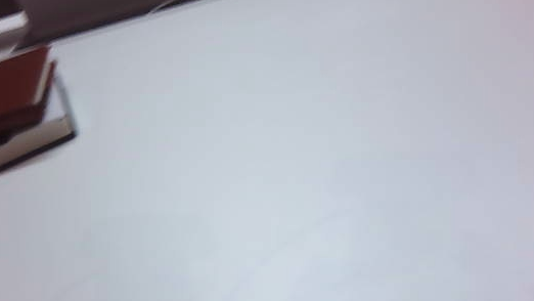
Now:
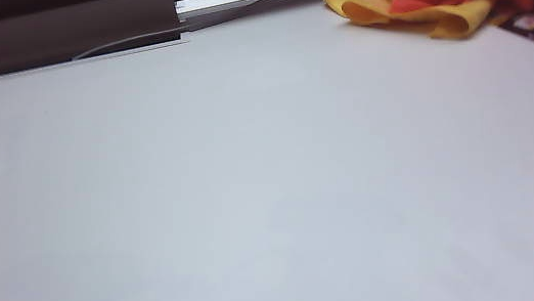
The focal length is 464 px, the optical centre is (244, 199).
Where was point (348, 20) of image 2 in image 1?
out of view
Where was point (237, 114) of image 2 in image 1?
[320, 60]
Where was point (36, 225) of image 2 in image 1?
[122, 180]
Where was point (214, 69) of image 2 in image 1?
[293, 12]
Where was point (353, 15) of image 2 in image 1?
out of view
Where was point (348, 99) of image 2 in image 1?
[447, 37]
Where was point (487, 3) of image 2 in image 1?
out of view
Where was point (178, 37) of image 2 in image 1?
out of view
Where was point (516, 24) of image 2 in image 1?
out of view
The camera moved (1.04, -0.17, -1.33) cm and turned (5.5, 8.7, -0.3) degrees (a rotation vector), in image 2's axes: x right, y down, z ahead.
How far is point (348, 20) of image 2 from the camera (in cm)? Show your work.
Same point in image 1: out of view, so can't triangulate
Depth ≈ 60.9 cm
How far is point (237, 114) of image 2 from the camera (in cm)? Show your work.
Same point in image 1: (320, 60)
Lens distortion: small
Corrected for the turn = (320, 60) rotated by (-5.5, -8.7, 0.3) degrees = (248, 109)
Shift in x = 248 - 237 = 11 px
Pixels from centre = 248 - 244 = 4 px
Depth = (focal length · move right - pixels from centre · move ahead) / shift = (464 · 1.04 - 4 · (-1.33)) / 11 = (482.56 - (-5.32)) / 11 = 487.88 / 11 = 44.4 cm
